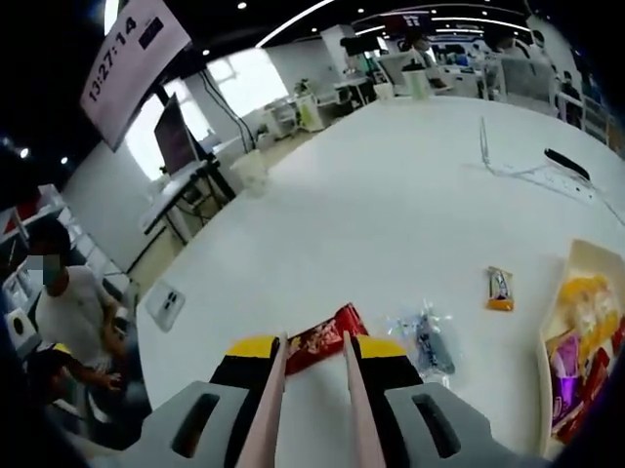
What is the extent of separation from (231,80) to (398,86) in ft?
13.492

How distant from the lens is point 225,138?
3.833 m

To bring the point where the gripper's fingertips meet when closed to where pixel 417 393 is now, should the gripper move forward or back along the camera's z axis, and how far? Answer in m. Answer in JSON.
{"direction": "back", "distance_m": 0.076}

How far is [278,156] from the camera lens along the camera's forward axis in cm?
331.7

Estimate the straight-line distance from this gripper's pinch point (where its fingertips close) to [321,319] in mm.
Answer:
53

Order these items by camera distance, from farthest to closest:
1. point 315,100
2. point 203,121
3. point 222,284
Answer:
1. point 203,121
2. point 315,100
3. point 222,284

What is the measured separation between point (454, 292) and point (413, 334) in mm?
53

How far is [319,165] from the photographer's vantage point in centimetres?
41.2

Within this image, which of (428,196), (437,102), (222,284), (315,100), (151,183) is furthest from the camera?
(315,100)

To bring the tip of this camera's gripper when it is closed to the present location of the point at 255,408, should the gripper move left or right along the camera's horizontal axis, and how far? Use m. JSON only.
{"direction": "left", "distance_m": 0.031}

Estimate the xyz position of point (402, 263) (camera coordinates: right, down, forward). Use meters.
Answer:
(0.082, 0.021, 0.184)

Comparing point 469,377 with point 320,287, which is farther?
point 320,287

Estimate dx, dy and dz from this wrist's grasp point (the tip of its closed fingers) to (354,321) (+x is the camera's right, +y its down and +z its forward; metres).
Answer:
(0.019, 0.008, 0.026)

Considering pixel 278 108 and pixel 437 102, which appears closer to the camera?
pixel 437 102

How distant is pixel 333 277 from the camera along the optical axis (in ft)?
0.672

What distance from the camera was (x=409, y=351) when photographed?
0.121 metres

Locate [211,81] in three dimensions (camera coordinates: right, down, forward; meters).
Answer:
(-2.323, -3.568, 3.108)

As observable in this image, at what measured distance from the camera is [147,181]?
2904 millimetres

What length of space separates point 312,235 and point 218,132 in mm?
4660

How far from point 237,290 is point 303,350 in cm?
13.5

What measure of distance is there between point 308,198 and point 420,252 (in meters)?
0.203

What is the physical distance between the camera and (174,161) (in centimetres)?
56.0

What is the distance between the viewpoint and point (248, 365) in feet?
0.230

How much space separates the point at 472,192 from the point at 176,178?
2.729 feet

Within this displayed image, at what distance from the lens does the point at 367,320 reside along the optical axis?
0.525 feet

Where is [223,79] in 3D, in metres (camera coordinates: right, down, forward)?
(-2.103, -3.681, 3.244)

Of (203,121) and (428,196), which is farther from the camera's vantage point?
(203,121)
